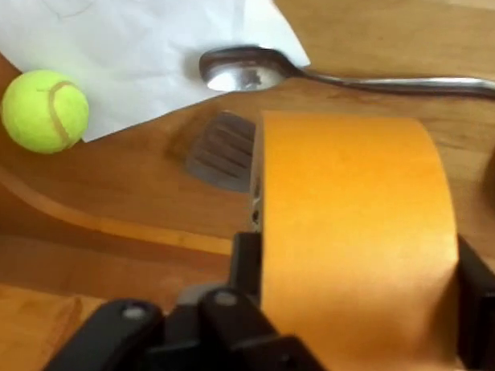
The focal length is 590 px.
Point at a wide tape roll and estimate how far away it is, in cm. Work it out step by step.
Pixel: (359, 209)
Edge pixels: (261, 253), (456, 255)
Size in the image = sqrt((456 - 261)**2 + (255 - 253)**2) = 195 px
Actual size ~ 4.8 cm
Distance from the camera = focal length * actual size / size in the image = 590 * 4.8 / 195 = 14.5 cm
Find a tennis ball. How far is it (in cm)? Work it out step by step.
Pixel: (45, 112)
Edge pixels: (43, 70), (43, 153)
Size in the image = 153 - 70 = 83 px
Actual size ~ 6.0 cm
Distance from the camera = focal length * actual size / size in the image = 590 * 6.0 / 83 = 42.7 cm
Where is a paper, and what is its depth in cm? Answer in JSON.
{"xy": [134, 1], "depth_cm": 38.2}
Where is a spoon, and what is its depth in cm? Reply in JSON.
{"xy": [390, 84], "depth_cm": 39.0}
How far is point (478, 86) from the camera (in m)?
0.380
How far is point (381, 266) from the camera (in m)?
0.144
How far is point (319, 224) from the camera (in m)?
0.147
